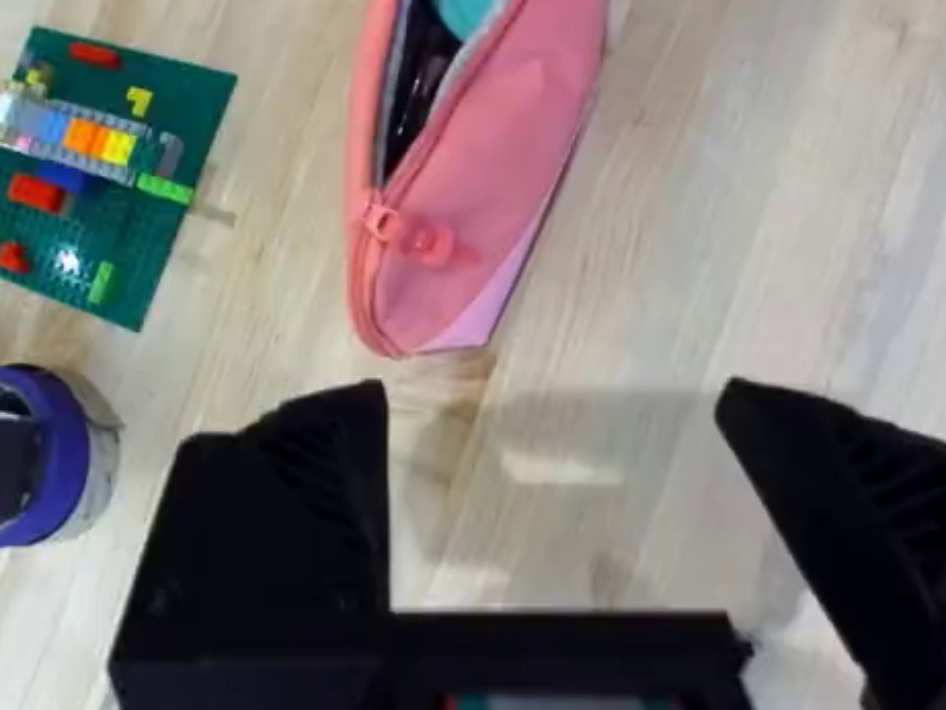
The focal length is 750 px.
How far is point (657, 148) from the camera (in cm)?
36.2
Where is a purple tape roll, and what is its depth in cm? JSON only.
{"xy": [42, 390], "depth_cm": 38.9}
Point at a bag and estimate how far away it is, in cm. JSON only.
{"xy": [468, 107], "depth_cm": 30.3}
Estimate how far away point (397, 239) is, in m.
0.295
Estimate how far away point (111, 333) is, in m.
0.439
